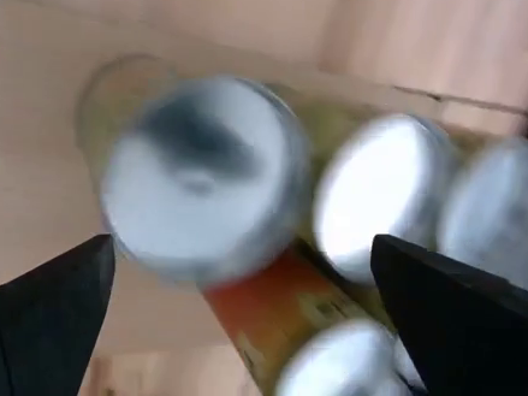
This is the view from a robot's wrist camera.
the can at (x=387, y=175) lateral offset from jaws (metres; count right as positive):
+0.059
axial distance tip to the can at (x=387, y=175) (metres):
0.049
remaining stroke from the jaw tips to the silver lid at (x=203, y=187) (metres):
0.018
